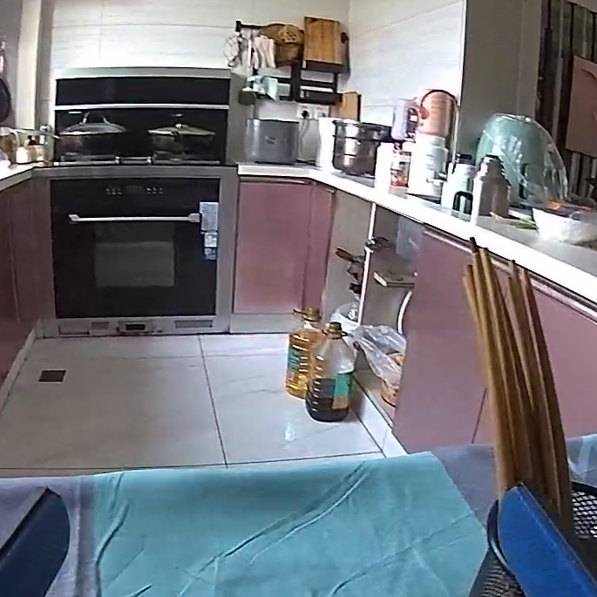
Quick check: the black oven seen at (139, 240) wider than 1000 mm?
no
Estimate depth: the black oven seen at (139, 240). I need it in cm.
approx. 222.4 cm
